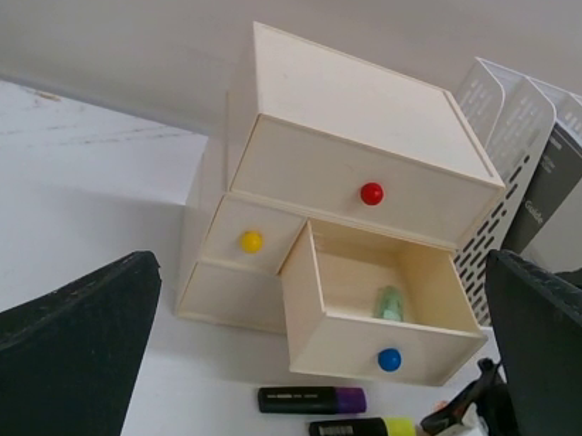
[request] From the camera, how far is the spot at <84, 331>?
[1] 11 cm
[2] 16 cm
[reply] [1]
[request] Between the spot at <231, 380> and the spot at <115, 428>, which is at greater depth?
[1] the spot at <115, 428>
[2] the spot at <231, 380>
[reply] [2]
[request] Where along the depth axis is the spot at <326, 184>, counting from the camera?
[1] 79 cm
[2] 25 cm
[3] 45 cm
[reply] [3]
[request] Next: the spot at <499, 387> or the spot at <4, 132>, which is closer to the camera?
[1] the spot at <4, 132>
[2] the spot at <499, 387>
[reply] [2]
